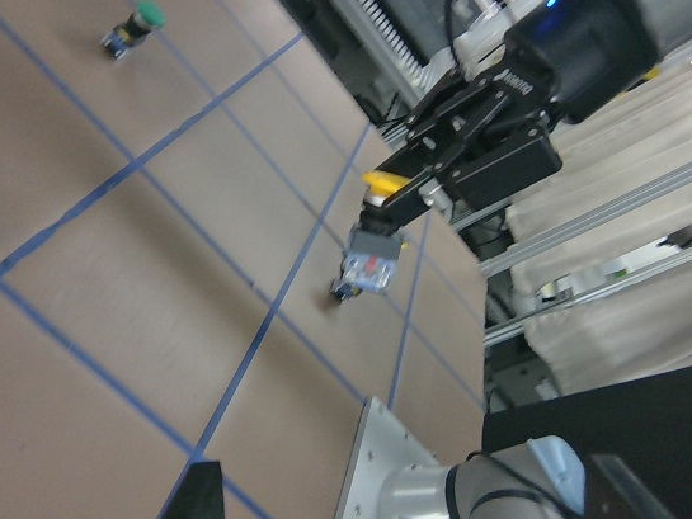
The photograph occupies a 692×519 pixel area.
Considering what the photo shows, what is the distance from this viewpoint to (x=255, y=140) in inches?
35.28

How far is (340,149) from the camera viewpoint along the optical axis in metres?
1.131

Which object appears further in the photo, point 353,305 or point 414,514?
point 353,305

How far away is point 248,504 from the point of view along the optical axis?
0.580 meters

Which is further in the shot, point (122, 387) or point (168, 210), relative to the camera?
point (168, 210)

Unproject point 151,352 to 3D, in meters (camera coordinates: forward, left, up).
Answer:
(0.570, 0.185, -0.088)

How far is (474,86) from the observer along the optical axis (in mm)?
398

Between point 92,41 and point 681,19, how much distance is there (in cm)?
61.9

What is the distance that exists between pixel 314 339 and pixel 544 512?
0.355 meters

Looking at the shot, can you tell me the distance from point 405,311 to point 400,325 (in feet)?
0.164

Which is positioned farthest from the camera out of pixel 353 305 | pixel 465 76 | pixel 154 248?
pixel 353 305

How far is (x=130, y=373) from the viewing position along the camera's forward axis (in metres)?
0.540

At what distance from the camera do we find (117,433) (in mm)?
505

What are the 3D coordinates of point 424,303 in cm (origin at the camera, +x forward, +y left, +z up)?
(112.9, -15.0, -8.5)

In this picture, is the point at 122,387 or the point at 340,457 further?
the point at 340,457

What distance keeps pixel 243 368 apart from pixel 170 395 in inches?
4.21

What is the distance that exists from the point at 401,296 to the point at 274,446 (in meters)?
0.470

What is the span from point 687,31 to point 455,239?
1098mm

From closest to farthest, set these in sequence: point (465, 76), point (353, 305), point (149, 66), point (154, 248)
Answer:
point (465, 76) → point (154, 248) → point (149, 66) → point (353, 305)

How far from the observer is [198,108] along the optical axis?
0.812 m

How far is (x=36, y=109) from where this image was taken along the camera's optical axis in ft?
1.935

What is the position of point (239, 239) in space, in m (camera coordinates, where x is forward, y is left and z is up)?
(0.755, 0.135, 0.026)

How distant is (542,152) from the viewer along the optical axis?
0.363 meters
